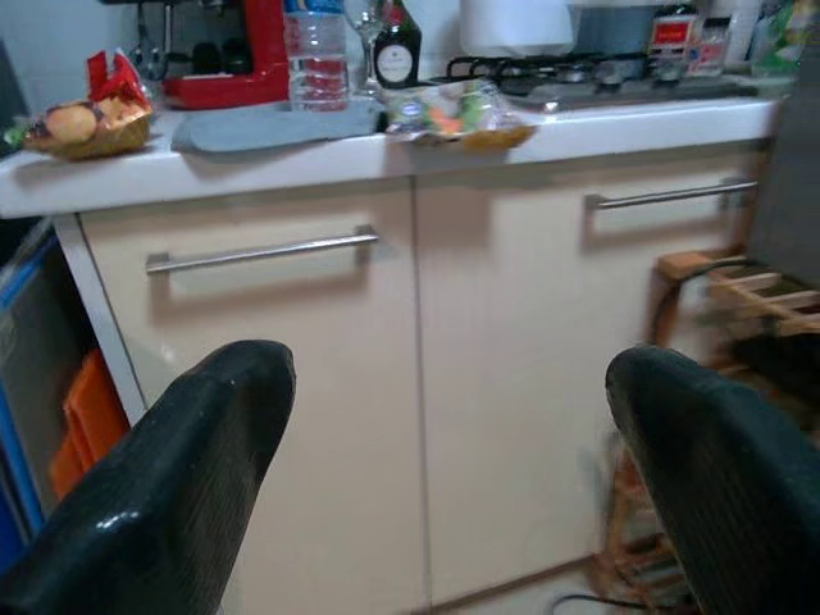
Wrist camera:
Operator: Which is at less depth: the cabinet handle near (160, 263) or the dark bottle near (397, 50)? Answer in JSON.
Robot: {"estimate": "cabinet handle"}
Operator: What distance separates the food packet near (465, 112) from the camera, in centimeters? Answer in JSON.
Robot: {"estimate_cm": 42.1}
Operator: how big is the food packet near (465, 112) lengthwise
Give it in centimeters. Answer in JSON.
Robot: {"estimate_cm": 10.5}
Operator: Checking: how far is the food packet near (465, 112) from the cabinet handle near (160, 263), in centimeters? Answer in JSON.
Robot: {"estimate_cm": 27.5}
